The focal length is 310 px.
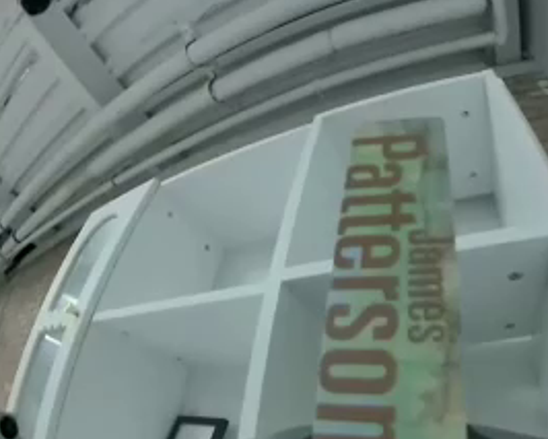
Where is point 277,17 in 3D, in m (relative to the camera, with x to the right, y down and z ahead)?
(-0.026, -0.632, 0.950)

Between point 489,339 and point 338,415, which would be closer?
point 338,415

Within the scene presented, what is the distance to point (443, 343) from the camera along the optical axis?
3.08 inches

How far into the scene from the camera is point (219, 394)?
563 mm

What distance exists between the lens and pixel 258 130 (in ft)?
4.44

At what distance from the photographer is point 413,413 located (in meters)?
0.07

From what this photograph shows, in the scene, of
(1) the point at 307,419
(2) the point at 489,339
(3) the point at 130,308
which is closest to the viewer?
(1) the point at 307,419

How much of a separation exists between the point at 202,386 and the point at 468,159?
2.194ft

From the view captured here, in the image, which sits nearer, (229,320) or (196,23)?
(229,320)

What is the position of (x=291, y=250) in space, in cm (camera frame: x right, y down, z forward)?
(1.8, 3.3, 33.9)

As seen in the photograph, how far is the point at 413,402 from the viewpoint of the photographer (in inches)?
2.86

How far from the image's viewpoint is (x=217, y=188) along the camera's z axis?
695 mm

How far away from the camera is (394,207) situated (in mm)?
108

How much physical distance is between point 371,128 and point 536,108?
3.242ft

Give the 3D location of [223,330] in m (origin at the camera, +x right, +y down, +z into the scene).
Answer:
(-0.078, 0.157, 0.450)

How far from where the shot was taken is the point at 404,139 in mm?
122

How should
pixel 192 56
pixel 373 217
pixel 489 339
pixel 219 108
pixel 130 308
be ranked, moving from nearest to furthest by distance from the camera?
1. pixel 373 217
2. pixel 489 339
3. pixel 130 308
4. pixel 192 56
5. pixel 219 108

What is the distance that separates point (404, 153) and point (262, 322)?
0.22 meters

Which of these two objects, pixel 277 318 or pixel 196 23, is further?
pixel 196 23

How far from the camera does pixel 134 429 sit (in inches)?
20.14

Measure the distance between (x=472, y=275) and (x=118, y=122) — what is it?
1577mm

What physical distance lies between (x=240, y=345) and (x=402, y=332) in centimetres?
44.7

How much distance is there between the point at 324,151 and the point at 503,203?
0.30 metres
